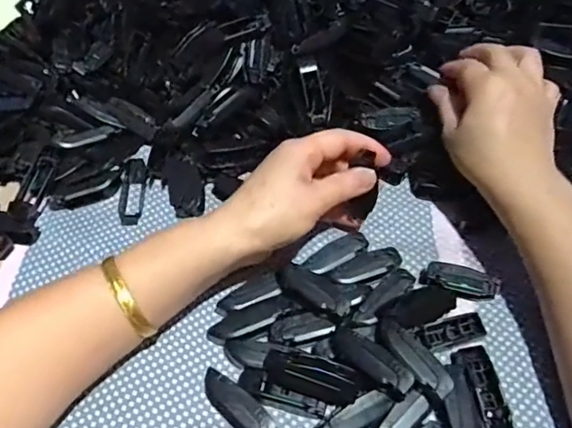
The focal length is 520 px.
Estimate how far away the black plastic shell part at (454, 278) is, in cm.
35.8
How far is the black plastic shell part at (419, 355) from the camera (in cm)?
31.2
